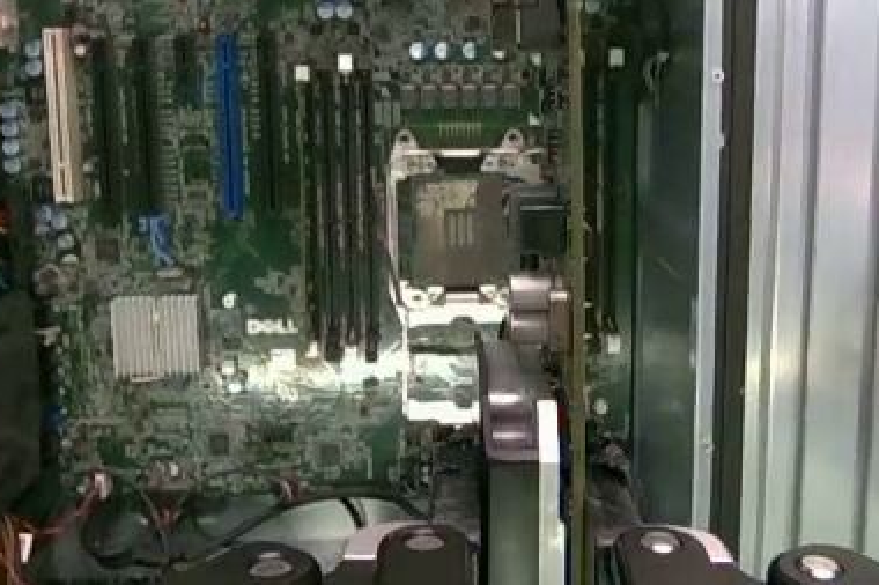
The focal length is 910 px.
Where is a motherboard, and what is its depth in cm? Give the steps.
Pixel: (285, 160)
Edges: (31, 217), (632, 209)
Apparent size = √((632 − 31)² + (217 − 209)²) = 601 px
Real size ≈ 30.7 cm
Distance from the camera = focal length × real size ÷ apparent size = 910 × 30.7 ÷ 601 = 46.5 cm
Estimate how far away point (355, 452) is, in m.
0.490
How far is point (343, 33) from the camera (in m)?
0.460
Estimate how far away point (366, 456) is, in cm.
49.1
